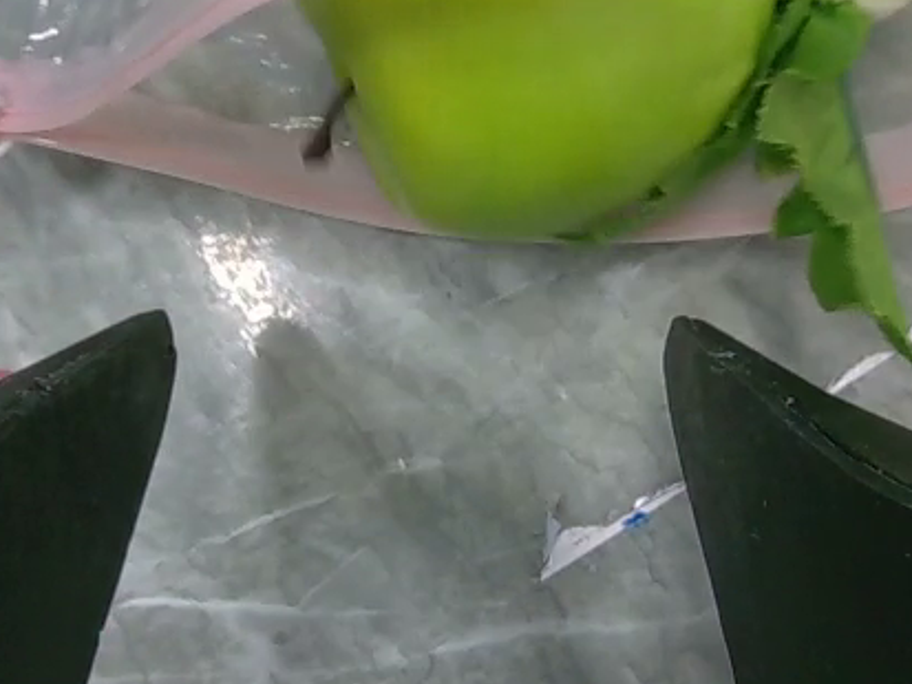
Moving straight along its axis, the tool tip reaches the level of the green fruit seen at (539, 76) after 17 mm.
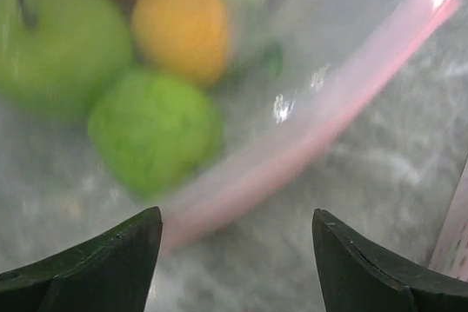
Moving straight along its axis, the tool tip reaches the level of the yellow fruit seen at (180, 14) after 96 mm.
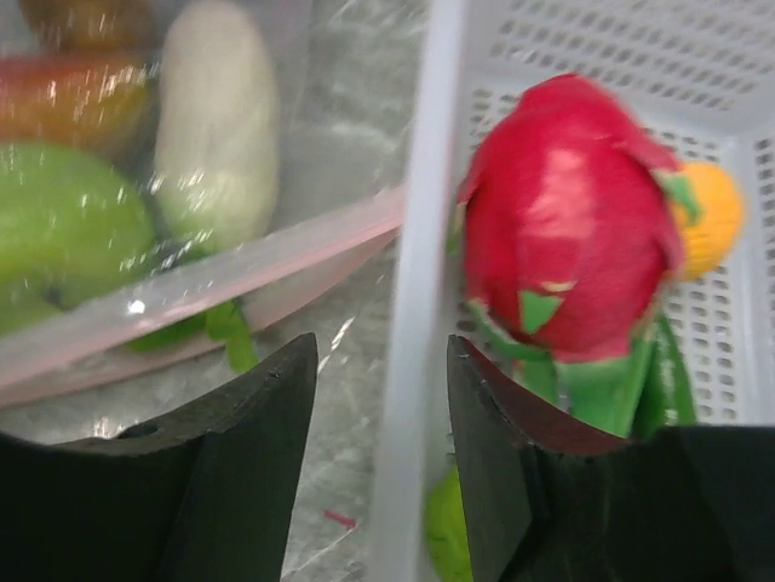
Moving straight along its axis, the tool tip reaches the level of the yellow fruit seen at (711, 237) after 80 mm.
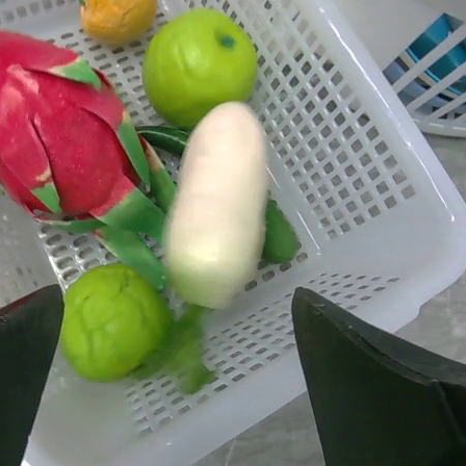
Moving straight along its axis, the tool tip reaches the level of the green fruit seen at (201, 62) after 180 mm.
